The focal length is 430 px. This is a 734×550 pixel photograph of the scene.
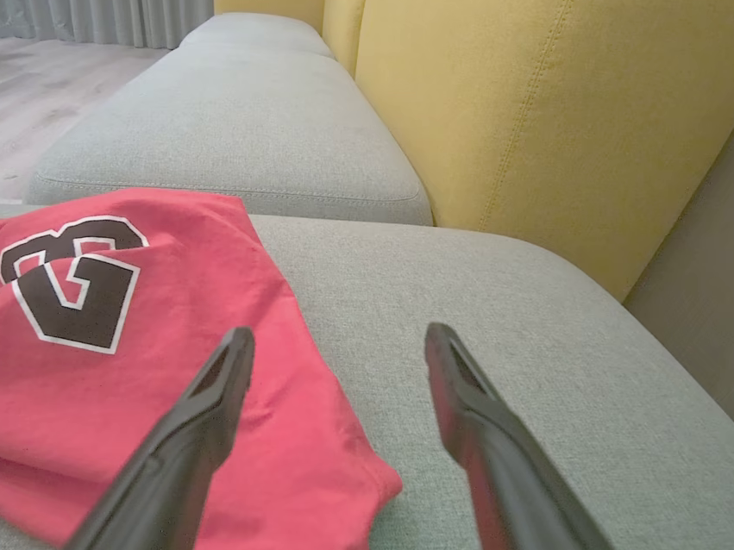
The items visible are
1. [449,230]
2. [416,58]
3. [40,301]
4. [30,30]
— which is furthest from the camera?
[30,30]

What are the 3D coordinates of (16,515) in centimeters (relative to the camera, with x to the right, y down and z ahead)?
(-13.6, 9.3, 14.5)

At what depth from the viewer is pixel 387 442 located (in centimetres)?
21.1

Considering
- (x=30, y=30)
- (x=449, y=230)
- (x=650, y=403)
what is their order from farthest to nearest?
1. (x=30, y=30)
2. (x=449, y=230)
3. (x=650, y=403)

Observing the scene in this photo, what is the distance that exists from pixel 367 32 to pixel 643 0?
0.980 metres

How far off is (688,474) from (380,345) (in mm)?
187

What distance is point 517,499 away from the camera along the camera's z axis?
64 mm

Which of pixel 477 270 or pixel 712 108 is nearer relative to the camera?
pixel 477 270

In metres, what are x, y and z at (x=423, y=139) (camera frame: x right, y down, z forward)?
(0.092, -0.225, 0.733)

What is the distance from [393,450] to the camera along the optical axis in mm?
209

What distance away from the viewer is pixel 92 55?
8.742 feet

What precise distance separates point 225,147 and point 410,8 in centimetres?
55.2

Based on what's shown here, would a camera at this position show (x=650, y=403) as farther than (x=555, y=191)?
No

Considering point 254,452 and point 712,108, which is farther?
point 712,108

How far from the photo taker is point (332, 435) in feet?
0.586

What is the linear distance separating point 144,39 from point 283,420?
3.782 meters

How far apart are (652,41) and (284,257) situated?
0.445m

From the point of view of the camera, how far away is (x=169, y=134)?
0.589 m

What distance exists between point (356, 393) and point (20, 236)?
19.3 cm

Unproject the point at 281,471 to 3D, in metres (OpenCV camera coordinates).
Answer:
(-0.037, 0.086, 0.176)

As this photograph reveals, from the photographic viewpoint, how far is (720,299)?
1.864 ft

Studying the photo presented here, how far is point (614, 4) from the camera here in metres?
0.451

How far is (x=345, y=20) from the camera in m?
1.579
